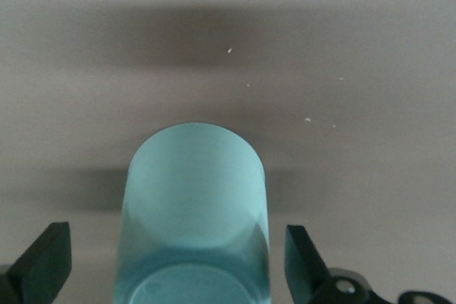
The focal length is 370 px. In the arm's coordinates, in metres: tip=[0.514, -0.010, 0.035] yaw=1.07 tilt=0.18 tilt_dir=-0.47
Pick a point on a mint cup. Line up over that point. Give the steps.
Mint cup: at (194, 246)
Going straight down, the gripper lands at: (181, 233)
Gap right in the picture ≈ 0.007 m
Gap up in the picture ≈ 0.024 m (as if seen from straight overhead; perspective puts the point's pixel below the landing spot)
Picture right, in the arm's axes = (cos(yaw), sin(yaw)) = (cos(1.07), sin(1.07)) = (0.480, 0.877)
Picture up, in the arm's axes = (-sin(yaw), cos(yaw)) = (-0.877, 0.480)
Move = gap right × picture right + gap up × picture up = 0.007 × (0.480, 0.877) + 0.024 × (-0.877, 0.480) = (-0.018, 0.018) m
Goal = tip + move = (0.514, -0.010) + (-0.018, 0.018) = (0.496, 0.008) m
Distance to move = √((-0.018)² + 0.018²) = 0.025 m
Lined up already (within 0.02 m)? 0.025 ≥ 0.02, so no
